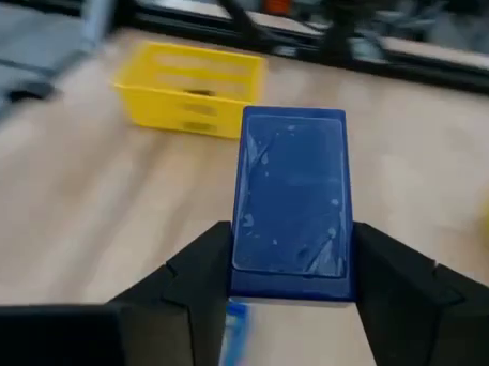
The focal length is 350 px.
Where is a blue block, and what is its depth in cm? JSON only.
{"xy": [292, 220], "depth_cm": 9.5}
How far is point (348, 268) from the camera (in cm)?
8.9
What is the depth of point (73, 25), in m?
0.60
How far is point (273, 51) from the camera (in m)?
0.56
